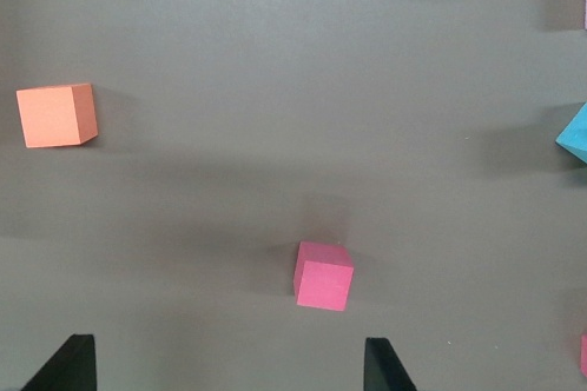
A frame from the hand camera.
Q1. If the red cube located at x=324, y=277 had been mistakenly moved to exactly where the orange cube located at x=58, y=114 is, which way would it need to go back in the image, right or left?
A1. right

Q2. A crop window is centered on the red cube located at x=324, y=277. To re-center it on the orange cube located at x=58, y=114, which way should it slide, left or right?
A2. left

